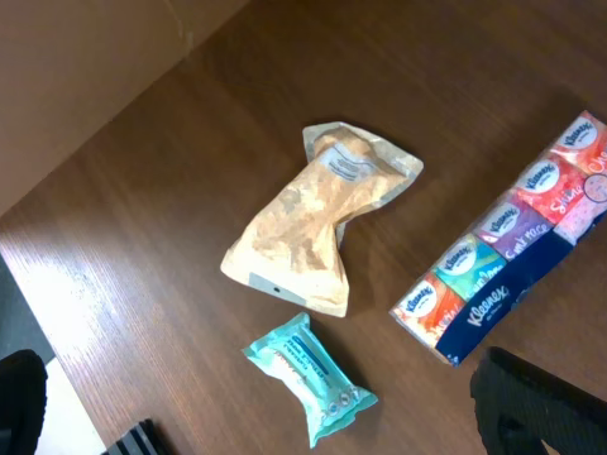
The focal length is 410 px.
Relative to the TCP, is the teal packet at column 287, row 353 off to the right?
1) Yes
2) No
Answer: 1
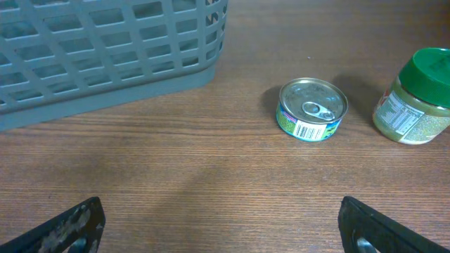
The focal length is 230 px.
Relative to the TCP, is the container at column 411, row 113 off to the right?
1) Yes
2) No
Answer: 1
